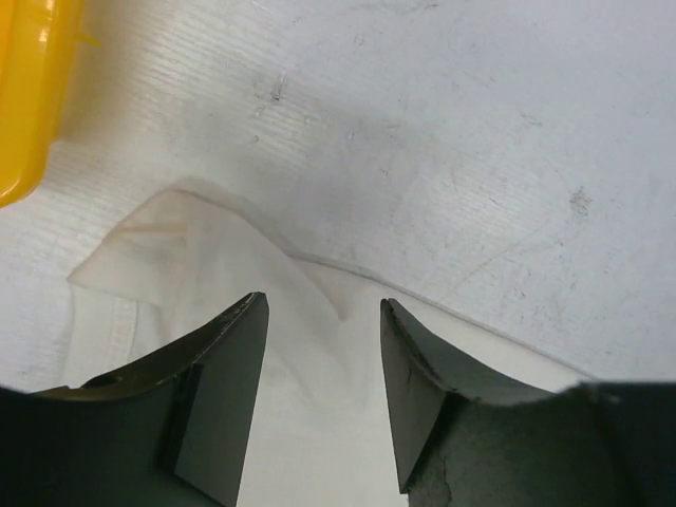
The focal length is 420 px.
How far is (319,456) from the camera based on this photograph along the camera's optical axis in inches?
10.56

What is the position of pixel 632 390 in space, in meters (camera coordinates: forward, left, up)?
(0.033, -0.024, -0.011)

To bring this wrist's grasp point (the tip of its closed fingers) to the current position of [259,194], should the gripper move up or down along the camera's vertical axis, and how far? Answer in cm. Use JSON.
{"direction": "up", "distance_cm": 4.8}

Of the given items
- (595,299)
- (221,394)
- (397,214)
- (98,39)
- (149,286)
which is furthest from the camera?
(595,299)

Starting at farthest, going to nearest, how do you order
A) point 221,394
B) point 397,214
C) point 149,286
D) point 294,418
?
point 294,418
point 397,214
point 149,286
point 221,394

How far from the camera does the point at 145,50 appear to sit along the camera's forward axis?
6.86 inches

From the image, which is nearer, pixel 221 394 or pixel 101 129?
pixel 221 394

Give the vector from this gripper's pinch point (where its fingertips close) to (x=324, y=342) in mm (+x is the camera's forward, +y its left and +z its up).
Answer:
(93, 1, -32)

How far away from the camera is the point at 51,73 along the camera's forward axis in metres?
0.12

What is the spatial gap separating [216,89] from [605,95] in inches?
8.42

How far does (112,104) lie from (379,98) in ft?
0.40

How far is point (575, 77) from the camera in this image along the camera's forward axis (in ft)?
0.74

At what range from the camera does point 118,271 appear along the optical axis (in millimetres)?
201

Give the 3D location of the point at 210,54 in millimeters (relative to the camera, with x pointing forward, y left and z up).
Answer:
(181, 55, 89)

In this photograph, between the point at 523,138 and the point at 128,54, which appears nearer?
the point at 128,54

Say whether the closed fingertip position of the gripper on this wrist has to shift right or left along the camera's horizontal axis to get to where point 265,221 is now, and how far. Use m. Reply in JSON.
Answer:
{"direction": "left", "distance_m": 0.030}

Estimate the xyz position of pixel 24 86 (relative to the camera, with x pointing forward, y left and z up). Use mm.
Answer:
(118, 90, 50)

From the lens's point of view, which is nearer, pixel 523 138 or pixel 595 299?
pixel 523 138

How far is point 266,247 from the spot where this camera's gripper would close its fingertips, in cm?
7.6

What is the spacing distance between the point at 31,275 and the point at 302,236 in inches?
5.08

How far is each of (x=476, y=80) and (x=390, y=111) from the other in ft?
0.16

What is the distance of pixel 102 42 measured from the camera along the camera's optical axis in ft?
0.56

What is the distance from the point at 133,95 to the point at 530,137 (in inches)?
8.04

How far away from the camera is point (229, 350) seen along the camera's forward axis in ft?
0.33

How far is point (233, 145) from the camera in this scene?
0.640 feet

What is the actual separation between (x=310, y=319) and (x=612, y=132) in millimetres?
209

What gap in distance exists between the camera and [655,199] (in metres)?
0.27
